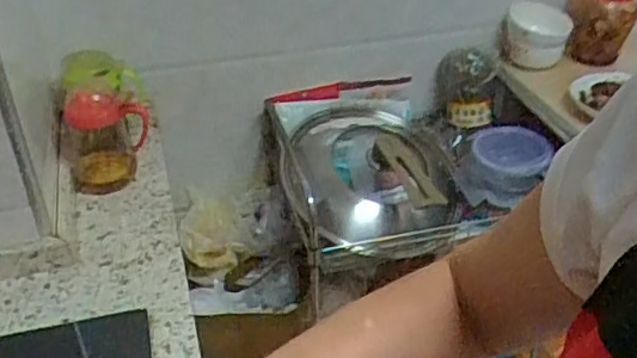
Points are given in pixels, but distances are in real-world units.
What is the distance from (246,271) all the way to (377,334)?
2.726 ft

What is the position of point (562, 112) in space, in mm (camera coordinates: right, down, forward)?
(452, -123, 1287)

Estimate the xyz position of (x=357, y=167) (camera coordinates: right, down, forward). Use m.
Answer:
(0.071, -0.021, 1.262)

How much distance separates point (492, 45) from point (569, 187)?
0.989 meters

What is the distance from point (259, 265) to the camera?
3.990ft

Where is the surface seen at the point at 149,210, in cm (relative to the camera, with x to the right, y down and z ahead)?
(-23.6, 4.4, 98.5)

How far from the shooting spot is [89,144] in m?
1.027

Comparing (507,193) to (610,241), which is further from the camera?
(507,193)

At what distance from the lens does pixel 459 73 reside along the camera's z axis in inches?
50.76

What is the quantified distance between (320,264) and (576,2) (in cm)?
68.7

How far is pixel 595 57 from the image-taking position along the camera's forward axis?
50.08 inches

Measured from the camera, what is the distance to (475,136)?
4.055ft

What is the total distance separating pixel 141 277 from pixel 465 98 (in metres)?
0.707

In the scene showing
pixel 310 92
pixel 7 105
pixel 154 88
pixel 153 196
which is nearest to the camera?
pixel 7 105

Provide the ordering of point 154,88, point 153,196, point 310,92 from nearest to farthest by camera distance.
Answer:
point 153,196 → point 154,88 → point 310,92

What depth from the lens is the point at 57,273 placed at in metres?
0.880

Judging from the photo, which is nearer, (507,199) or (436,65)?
(507,199)

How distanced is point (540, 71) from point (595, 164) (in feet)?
3.381

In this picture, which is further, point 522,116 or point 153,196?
point 522,116

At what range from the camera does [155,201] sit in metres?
1.005

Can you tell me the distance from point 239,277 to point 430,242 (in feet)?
1.146

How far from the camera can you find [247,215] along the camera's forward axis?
1245 mm

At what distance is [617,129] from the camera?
303mm
